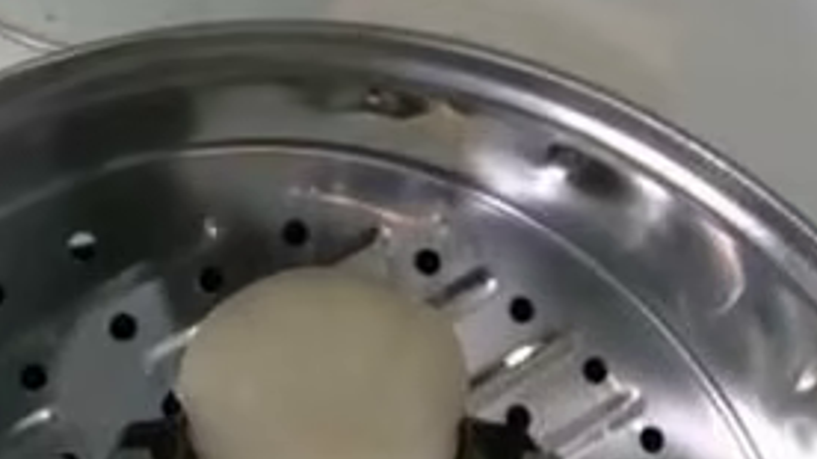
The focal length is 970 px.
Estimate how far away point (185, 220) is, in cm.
24.2
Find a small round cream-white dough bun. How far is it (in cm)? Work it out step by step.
Position in the image: (318, 407)
Endpoints: (179, 396), (466, 396)
Size in the image = 466 - 179 = 287 px
Physical size: about 6.5 cm
Depth = focal length * physical size / size in the image = 970 * 6.5 / 287 = 22.0 cm
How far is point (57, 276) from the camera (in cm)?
23.9
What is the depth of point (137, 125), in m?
0.230
